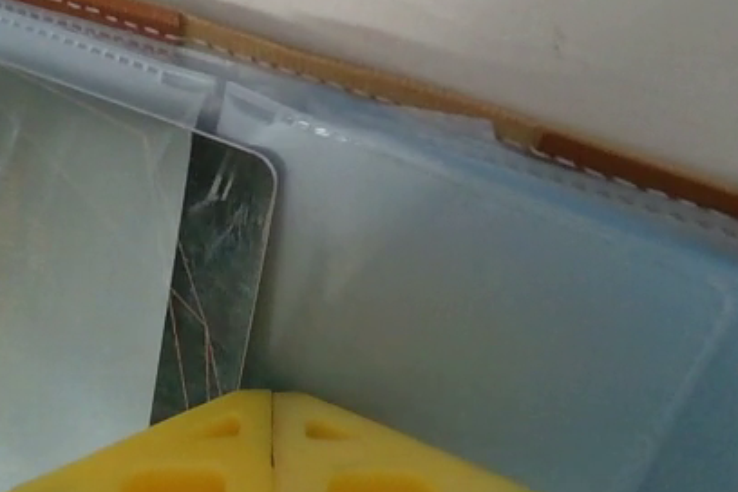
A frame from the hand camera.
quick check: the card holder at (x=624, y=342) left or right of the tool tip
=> I'm going with right.
